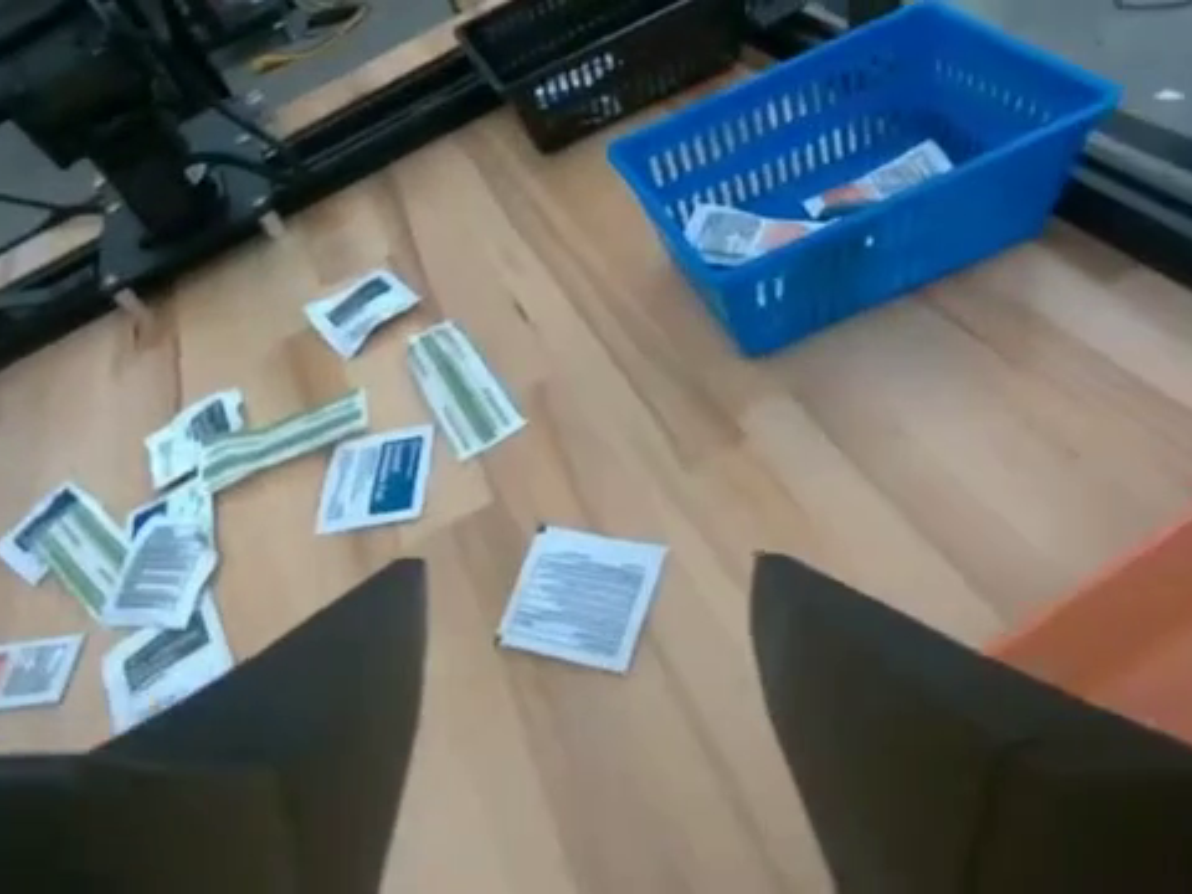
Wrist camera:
### For a two-finger grasp, how wide is the lone white packet at [579, 597]?
0.049 metres.

### Camera distance of the lone white packet at [579, 597]?
0.280 metres.

